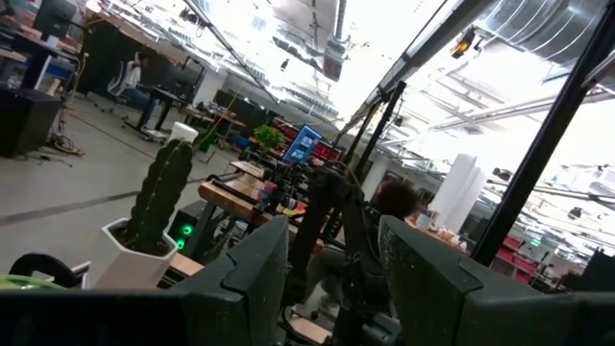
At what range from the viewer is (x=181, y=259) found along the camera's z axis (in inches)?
34.45

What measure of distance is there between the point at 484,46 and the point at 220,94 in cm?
428.5

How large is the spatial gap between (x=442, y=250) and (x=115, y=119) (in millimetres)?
6833

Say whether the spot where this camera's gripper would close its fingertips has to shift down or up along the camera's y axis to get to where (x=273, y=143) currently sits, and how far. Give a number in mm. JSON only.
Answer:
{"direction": "up", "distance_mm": 276}

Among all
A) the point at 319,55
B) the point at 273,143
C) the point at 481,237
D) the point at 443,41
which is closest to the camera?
the point at 481,237

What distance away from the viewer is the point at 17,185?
8.288ft

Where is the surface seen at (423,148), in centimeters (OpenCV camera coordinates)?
(200.8, -47.8, 548.2)

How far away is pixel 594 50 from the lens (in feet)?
2.084

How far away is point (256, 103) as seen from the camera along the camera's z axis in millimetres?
5725

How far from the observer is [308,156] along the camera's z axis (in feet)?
10.224

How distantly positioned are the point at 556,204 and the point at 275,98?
4880 mm

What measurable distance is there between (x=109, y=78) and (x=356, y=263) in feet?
20.959

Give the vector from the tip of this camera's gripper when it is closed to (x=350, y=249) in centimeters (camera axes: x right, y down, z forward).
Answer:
(6.7, 12.0, 47.6)

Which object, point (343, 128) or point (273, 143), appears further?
point (343, 128)

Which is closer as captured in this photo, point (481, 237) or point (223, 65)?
point (481, 237)

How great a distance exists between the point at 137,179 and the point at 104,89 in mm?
2755

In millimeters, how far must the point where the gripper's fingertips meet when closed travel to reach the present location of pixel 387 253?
21

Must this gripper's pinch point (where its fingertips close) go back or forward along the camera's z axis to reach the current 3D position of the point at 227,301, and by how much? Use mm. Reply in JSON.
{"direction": "back", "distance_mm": 60}

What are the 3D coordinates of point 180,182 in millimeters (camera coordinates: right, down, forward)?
(-241, 12, 578)

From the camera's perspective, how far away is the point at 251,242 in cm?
8.0

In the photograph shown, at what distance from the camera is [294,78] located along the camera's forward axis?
5.580 m

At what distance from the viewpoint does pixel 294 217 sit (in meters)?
1.926

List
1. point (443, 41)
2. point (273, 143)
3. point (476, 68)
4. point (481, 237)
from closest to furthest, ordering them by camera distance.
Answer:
point (481, 237) → point (443, 41) → point (273, 143) → point (476, 68)

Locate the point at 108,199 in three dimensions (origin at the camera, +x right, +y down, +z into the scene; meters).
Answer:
(-1.971, 0.233, 3.020)

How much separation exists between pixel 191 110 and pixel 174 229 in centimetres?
401.4

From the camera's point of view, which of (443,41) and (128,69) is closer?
(443,41)

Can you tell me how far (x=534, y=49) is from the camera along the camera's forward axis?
7.284ft
